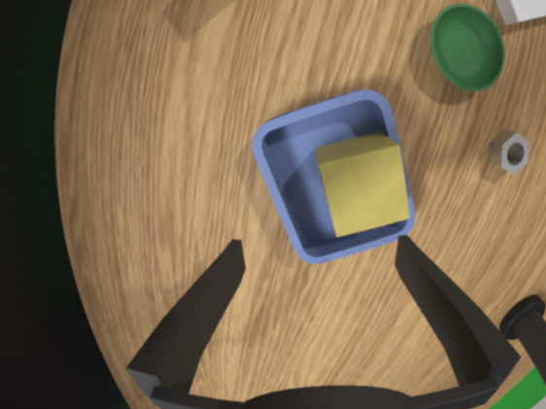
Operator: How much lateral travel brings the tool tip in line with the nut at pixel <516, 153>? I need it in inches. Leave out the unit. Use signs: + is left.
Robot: -8.2
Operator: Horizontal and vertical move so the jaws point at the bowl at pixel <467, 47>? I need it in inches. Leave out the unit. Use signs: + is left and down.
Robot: (-5.4, -6.1)
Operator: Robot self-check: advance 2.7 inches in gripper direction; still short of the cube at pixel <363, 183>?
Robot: No.
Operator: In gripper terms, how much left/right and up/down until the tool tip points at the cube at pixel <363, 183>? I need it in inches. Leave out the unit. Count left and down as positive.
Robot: (-1.2, -1.5)
